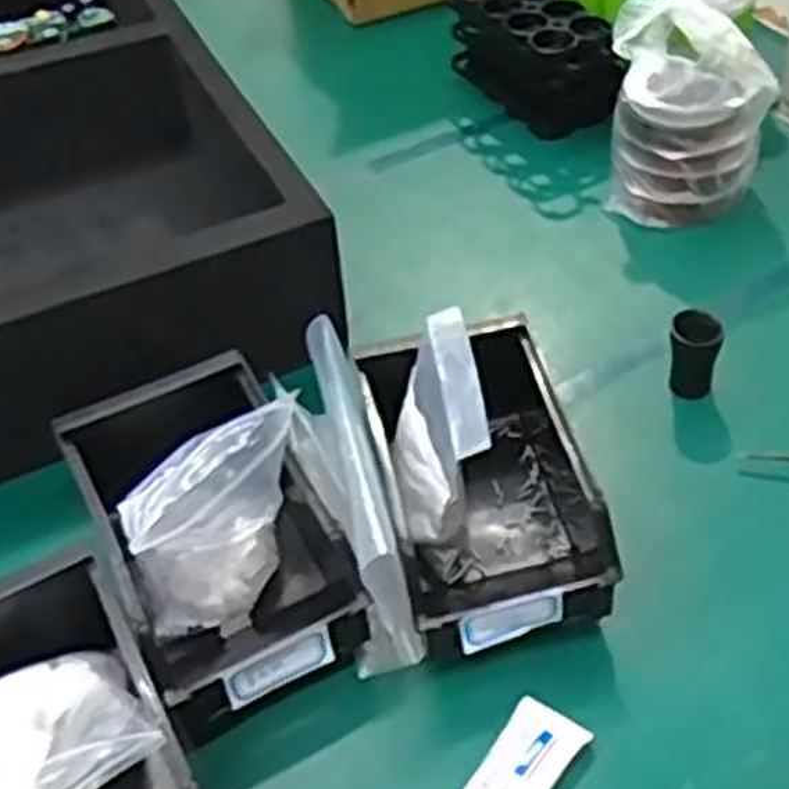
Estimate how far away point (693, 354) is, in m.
0.647
